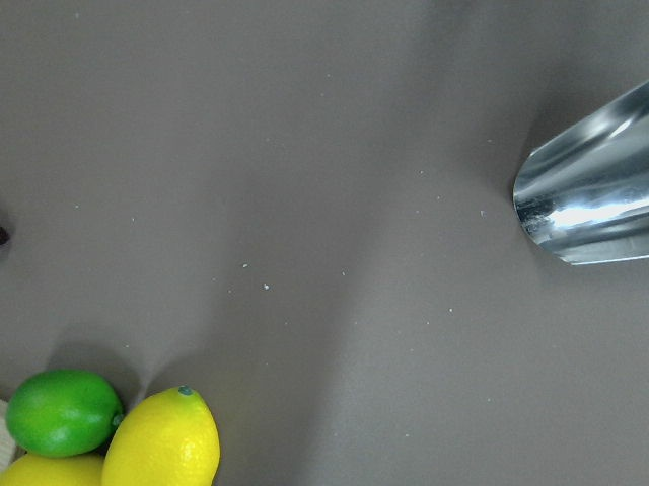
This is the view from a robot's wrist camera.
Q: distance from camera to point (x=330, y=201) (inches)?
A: 11.7
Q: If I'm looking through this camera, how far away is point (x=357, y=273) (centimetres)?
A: 29.9
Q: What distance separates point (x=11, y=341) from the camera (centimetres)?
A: 33.6
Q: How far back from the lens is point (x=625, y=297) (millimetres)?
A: 280
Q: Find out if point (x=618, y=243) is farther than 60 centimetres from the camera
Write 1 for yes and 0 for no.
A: 0
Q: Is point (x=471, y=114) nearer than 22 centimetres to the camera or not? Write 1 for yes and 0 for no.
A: 0
